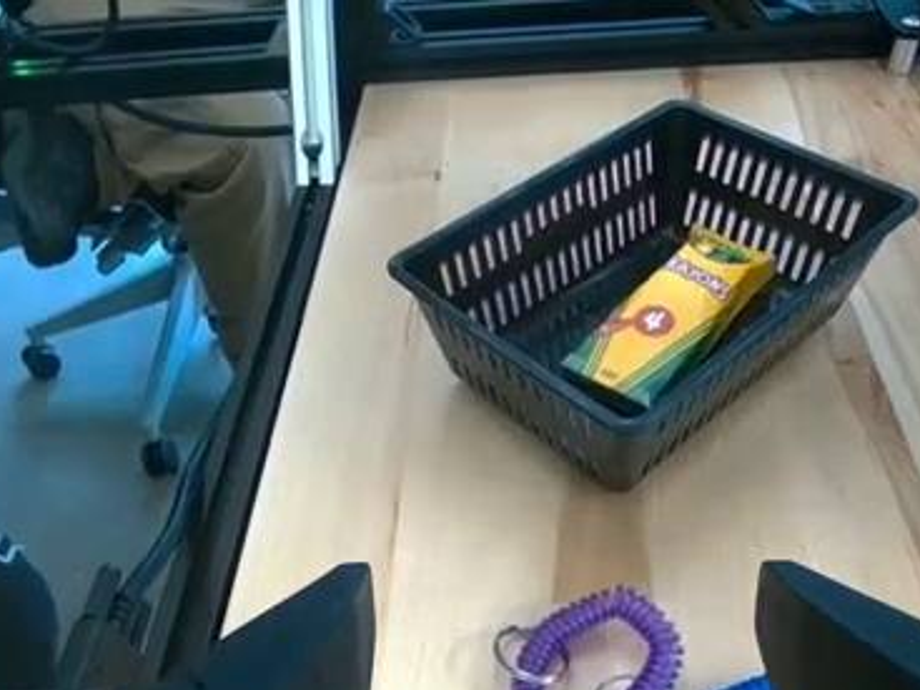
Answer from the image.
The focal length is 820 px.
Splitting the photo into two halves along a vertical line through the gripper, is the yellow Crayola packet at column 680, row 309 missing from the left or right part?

left

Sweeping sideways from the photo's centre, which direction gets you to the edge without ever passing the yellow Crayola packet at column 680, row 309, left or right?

left

